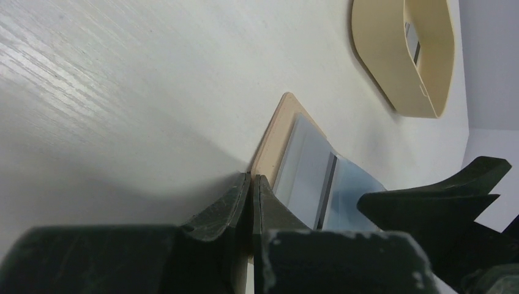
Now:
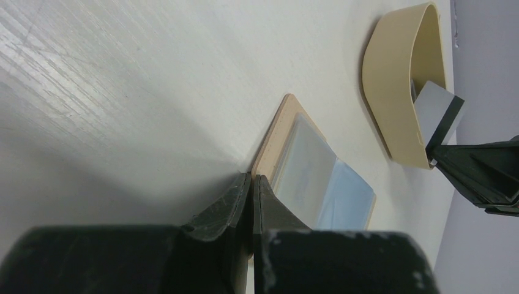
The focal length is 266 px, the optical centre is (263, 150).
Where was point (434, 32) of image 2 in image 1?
out of view
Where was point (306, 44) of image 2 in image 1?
[281, 0]
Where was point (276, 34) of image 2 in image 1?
out of view
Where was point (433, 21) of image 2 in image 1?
out of view
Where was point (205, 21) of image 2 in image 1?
out of view
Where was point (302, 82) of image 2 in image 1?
[280, 45]
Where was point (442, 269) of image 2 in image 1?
hidden
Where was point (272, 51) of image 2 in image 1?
[238, 10]
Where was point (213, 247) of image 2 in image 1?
on the gripper
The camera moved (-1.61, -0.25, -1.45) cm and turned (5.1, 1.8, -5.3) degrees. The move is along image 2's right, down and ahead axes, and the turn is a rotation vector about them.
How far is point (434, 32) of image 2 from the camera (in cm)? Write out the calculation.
Same point in image 1: out of view, so can't triangulate
Estimated depth ≈ 26.5 cm
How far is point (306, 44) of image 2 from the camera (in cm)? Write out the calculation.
Same point in image 1: (281, 0)
Lens distortion: small
Without the rotation = (281, 0) rotated by (-5.1, -1.8, 5.3) degrees = (284, 32)
Parallax in x = 284 - 306 = -22 px
Pixels from centre = 284 - 263 = 21 px
Depth = (focal length * move right - pixels from centre * move ahead) / parallax = (266 * (-1.61) - 21 * (-1.45)) / (-22) = (-428.26 - (-30.45)) / (-22) = -397.81 / (-22) = 18.1 cm
